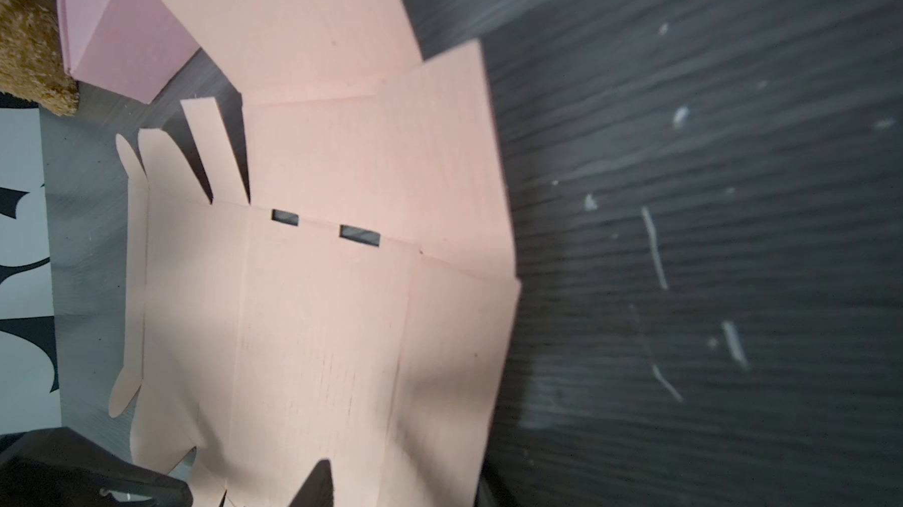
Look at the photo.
Would moving the gripper 7 cm in its pointing direction leave it still before the cardboard seen at (323, 346)?

No

In the camera on the hand, the cardboard seen at (323, 346) is how much up or down from the gripper center line? Measure in centimeters.

Up: 1.2 cm

Operator check: the cardboard seen at (323, 346) left or right of TCP?

Left

